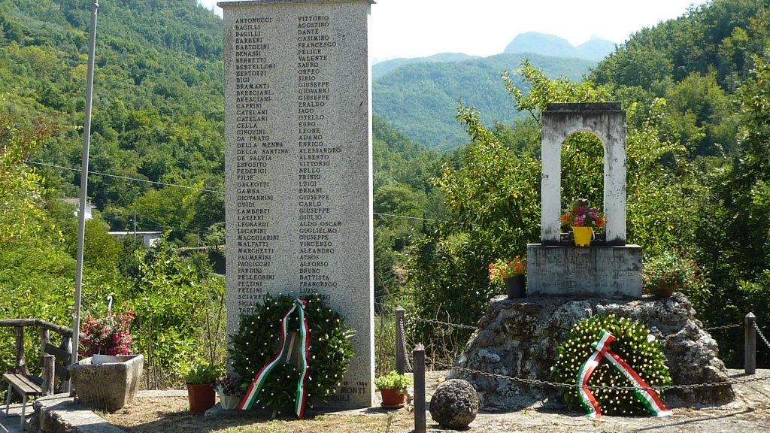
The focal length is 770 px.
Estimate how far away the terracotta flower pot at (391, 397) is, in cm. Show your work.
Endpoints: (381, 398), (405, 398)
Physical span ≈ 26.5 cm
Apparent span = 405 − 381 = 24 px
Distance from the camera = focal length × physical span ÷ apparent span = 770 × 26.5 ÷ 24 = 850.2 cm
